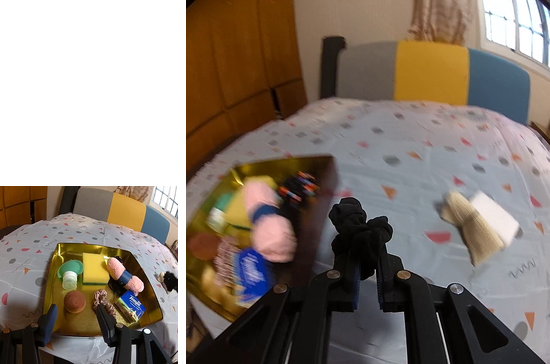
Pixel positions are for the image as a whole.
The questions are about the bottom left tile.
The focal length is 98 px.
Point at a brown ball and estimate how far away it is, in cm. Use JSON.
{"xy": [74, 302], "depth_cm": 17.4}
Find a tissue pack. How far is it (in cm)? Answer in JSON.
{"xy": [130, 307], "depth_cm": 19.6}
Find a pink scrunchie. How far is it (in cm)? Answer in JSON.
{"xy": [100, 297], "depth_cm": 22.6}
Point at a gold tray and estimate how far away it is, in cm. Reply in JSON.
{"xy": [149, 283], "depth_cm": 22.9}
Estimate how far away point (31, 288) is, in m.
0.237
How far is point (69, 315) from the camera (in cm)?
20.5
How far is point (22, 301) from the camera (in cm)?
21.0
